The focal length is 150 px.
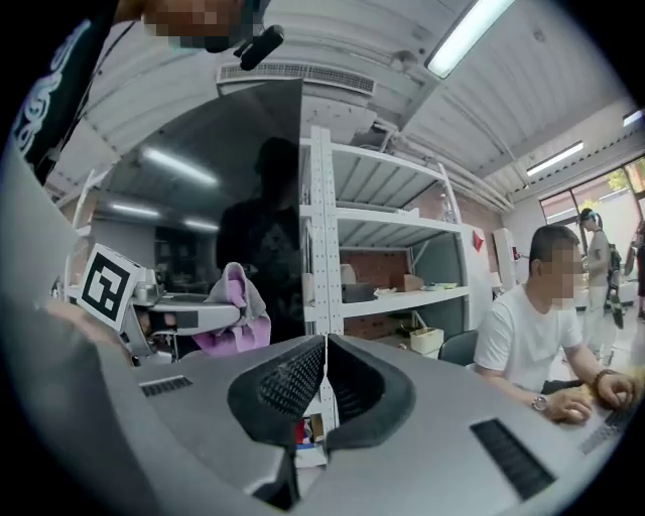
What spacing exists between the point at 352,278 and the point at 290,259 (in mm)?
851

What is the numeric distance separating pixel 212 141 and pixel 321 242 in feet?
1.68

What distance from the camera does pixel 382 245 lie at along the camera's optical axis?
1421 millimetres

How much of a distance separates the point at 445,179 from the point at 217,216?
58.94 inches

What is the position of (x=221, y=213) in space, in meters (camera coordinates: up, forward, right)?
(0.096, 0.267, -0.209)

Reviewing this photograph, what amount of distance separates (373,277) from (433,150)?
2.12 m

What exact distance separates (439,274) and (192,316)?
4.948 ft

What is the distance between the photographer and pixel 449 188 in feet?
3.10

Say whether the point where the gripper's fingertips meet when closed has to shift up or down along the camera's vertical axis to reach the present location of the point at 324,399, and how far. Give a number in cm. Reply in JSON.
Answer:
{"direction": "down", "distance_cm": 56.1}

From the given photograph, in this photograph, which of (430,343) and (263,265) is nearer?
(263,265)

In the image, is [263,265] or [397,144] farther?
[397,144]

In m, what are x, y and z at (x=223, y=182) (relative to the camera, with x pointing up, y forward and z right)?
(0.168, 0.272, -0.218)

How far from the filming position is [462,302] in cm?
90.5

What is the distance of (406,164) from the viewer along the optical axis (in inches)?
34.44

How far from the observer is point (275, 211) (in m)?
0.27

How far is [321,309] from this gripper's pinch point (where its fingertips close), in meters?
0.51

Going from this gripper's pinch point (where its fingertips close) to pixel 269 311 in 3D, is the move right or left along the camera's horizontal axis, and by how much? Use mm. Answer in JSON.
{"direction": "left", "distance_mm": 90}

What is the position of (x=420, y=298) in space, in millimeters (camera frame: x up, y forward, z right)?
(-203, 720, 512)

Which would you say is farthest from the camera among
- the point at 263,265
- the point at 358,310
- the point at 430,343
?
the point at 430,343

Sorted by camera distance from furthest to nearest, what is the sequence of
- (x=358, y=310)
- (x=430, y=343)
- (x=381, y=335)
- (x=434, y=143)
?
1. (x=434, y=143)
2. (x=381, y=335)
3. (x=430, y=343)
4. (x=358, y=310)

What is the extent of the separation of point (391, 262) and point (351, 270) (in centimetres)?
67.7

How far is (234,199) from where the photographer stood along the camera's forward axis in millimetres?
269

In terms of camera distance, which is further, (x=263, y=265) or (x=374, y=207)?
(x=374, y=207)

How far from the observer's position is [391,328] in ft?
4.51

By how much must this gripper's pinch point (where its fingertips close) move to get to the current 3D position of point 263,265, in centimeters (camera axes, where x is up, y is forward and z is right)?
(4.4, 15.3, -10.1)

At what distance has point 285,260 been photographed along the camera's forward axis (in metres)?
0.26

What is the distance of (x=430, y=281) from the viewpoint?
1218 mm
